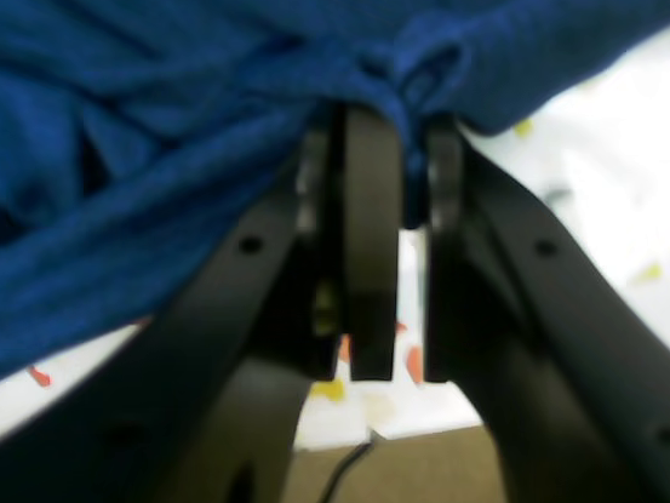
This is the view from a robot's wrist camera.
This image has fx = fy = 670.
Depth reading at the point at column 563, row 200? 16.9 centimetres
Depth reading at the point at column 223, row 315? 7.5 centimetres
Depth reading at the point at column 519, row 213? 8.7 centimetres
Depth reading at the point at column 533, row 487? 7.6 centimetres
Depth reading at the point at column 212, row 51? 14.8 centimetres
